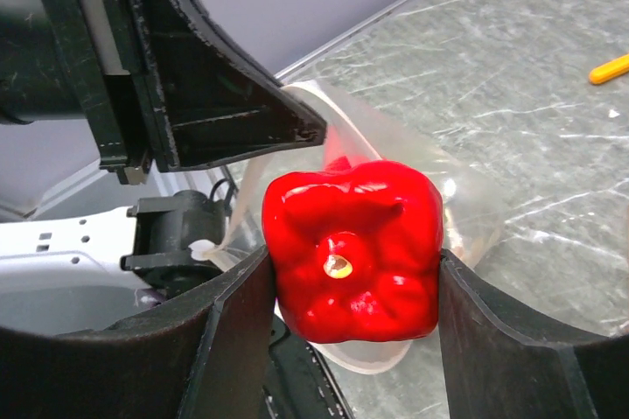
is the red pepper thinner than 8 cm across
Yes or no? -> Yes.
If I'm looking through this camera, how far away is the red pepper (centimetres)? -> 13.0 cm.
